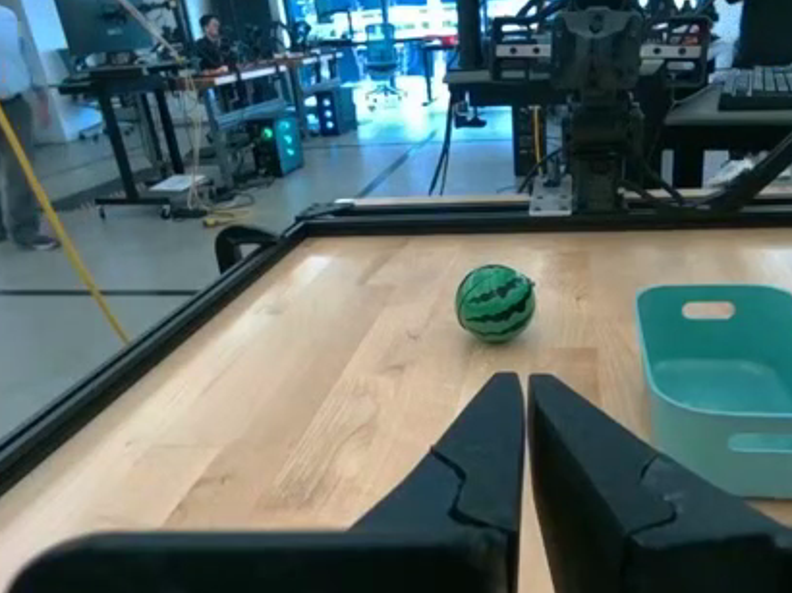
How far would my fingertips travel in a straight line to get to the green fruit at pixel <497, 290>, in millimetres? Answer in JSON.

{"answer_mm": 355}

